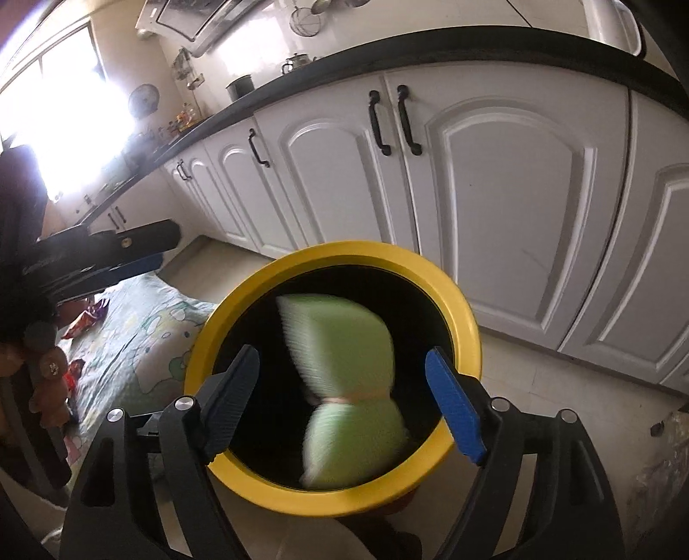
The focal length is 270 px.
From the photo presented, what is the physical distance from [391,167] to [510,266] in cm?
30.3

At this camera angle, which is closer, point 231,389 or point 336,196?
point 231,389

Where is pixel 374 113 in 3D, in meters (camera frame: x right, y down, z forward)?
(0.054, -0.289, 0.381)

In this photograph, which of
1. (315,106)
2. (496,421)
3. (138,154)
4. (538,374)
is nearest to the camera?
(496,421)

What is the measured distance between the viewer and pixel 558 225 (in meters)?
0.319

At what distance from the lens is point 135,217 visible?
1264 millimetres

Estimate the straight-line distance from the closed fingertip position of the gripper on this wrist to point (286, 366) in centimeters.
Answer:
24.7

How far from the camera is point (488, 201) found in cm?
38.9

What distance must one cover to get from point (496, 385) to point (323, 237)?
25.22 inches

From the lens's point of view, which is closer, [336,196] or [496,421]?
[496,421]

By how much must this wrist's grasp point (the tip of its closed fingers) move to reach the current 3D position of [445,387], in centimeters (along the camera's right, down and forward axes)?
(3.9, 0.4, -3.7)

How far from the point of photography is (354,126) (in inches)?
17.65

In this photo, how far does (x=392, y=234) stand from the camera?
602mm

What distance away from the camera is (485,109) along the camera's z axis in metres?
0.281

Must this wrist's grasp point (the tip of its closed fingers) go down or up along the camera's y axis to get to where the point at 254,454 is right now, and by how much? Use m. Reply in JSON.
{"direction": "down", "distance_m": 0.122}

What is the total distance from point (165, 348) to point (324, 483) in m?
0.194

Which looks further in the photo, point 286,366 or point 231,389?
point 286,366

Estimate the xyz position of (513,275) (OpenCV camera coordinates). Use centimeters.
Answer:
(34.2, -1.5, 45.0)

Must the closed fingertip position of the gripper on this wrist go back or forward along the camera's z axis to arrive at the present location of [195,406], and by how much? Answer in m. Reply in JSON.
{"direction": "back", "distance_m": 0.061}

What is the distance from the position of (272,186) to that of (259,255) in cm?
66.5

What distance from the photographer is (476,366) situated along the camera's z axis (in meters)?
0.161

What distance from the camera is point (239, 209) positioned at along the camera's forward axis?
3.293ft

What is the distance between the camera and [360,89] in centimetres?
37.7

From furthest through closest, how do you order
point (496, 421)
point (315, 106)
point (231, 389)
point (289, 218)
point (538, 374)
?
point (289, 218), point (538, 374), point (315, 106), point (231, 389), point (496, 421)

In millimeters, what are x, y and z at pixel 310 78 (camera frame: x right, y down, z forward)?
(-62, -391, 393)

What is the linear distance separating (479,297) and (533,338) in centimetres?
18.6

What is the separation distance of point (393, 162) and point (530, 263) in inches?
12.75
